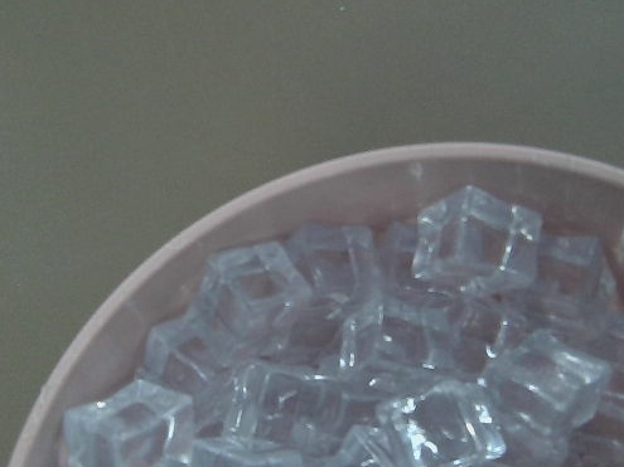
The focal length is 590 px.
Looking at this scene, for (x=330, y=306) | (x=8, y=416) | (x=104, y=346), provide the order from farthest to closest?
1. (x=8, y=416)
2. (x=330, y=306)
3. (x=104, y=346)

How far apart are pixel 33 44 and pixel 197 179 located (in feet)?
0.306

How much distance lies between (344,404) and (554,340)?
61 millimetres

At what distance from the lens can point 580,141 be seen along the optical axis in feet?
0.735

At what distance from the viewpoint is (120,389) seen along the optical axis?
147 mm

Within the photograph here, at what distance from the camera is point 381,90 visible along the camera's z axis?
0.234 meters

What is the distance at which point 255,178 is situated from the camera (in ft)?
0.764

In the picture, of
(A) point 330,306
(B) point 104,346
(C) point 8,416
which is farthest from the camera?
(C) point 8,416

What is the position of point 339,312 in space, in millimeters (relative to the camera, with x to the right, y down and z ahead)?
(8, 22, 160)

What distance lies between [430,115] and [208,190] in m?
0.092

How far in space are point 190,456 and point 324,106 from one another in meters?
0.144

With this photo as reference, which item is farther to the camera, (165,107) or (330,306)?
(165,107)

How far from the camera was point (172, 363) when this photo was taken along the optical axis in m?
0.147

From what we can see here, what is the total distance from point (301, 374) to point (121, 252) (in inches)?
4.39

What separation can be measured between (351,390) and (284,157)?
0.108m

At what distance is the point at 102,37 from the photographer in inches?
9.80

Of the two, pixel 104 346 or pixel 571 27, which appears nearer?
pixel 104 346

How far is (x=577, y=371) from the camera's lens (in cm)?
15.2

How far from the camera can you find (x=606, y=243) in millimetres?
161

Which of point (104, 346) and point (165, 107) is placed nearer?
point (104, 346)

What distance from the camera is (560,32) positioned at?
0.762 feet

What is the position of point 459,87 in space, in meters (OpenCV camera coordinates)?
(0.057, -0.057, 0.232)

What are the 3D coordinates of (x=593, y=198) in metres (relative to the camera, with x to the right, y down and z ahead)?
(0.073, -0.009, 0.152)
